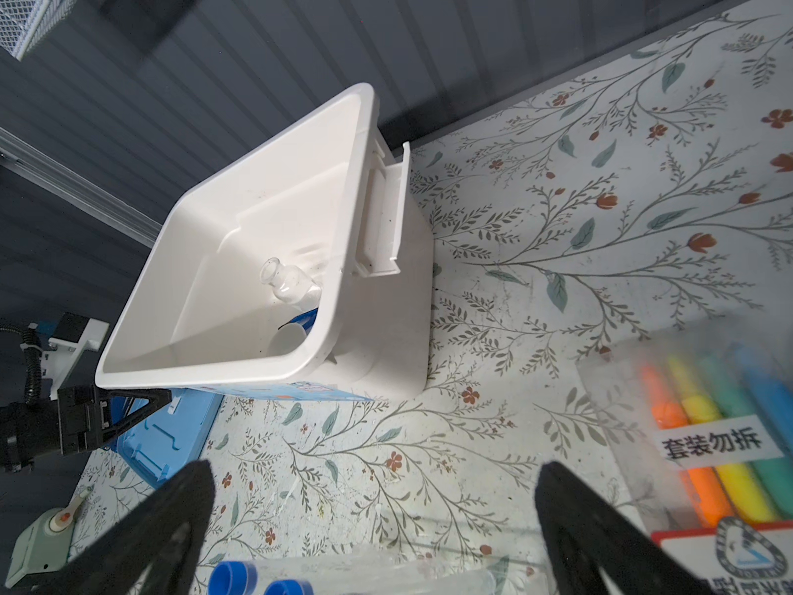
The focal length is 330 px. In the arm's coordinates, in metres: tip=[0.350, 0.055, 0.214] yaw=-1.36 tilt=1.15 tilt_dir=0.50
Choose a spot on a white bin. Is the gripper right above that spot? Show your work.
White bin: at (311, 201)
Spot straight below the gripper: (525, 510)
Offset right in the picture ≈ -0.142 m
Offset up in the picture ≈ 0.283 m
Picture right, in the arm's axes = (cos(yaw), sin(yaw)) = (cos(-1.36), sin(-1.36)) = (0.209, -0.978)
Picture up, in the arm's axes = (-sin(yaw), cos(yaw)) = (0.978, 0.209)
Move = offset right * picture right + offset up * picture up = -0.142 * (0.209, -0.978) + 0.283 * (0.978, 0.209) = (0.247, 0.198) m
Target = tip + move = (0.350, 0.055) + (0.247, 0.198) = (0.597, 0.253) m
Length of the move = sqrt(0.247^2 + 0.198^2) = 0.317 m
Lined up (within 0.02 m)? 0.317 >= 0.02, so no
